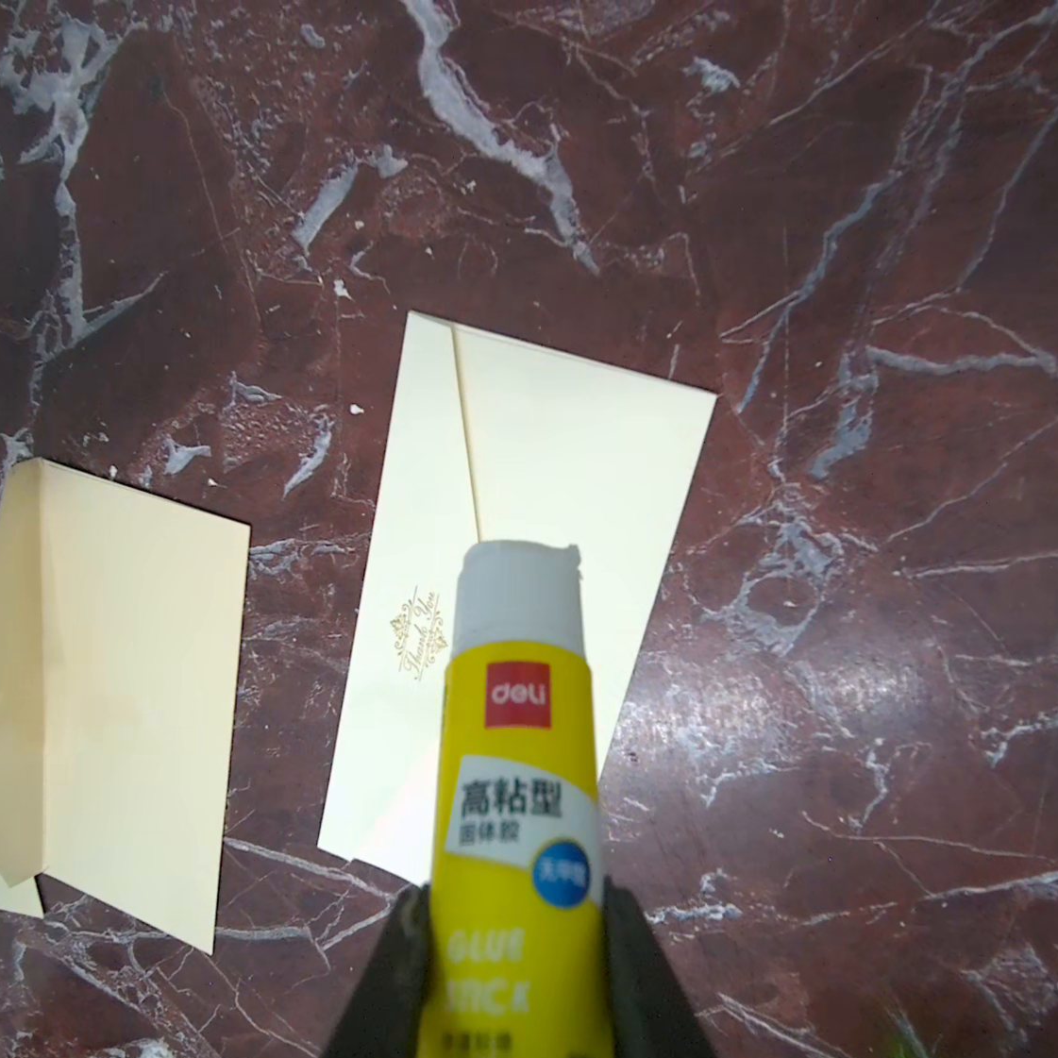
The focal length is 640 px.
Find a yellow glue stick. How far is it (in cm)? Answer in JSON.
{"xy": [516, 1028], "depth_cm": 7.2}
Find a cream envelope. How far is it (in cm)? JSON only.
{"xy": [88, 768], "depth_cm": 32.7}
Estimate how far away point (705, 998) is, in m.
0.259
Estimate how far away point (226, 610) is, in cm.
28.0
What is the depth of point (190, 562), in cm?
28.0
